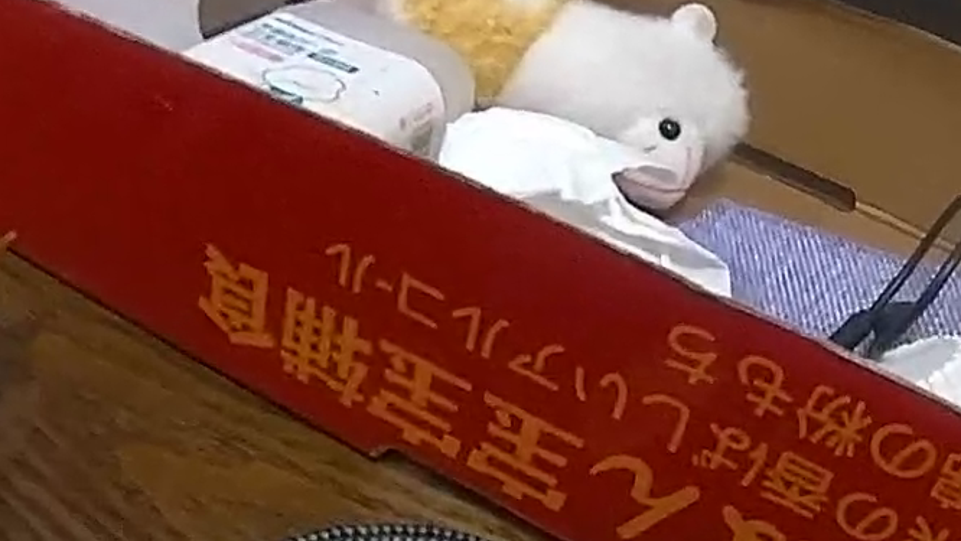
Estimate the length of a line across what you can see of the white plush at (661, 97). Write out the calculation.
Physical size ≈ 6.8 cm
Endpoints: (554, 19), (732, 149)
Size in the image = √((732 - 554)² + (149 - 19)²) = 220 px
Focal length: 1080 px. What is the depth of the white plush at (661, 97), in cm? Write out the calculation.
Depth = focal length × physical size / size in the image = 1080 × 6.8 / 220 = 33.4 cm
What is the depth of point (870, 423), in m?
0.156
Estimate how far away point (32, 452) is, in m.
0.200
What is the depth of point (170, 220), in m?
0.210
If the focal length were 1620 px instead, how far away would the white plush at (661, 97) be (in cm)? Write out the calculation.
Depth = focal length × physical size / size in the image = 1620 × 6.8 / 220 = 50.1 cm
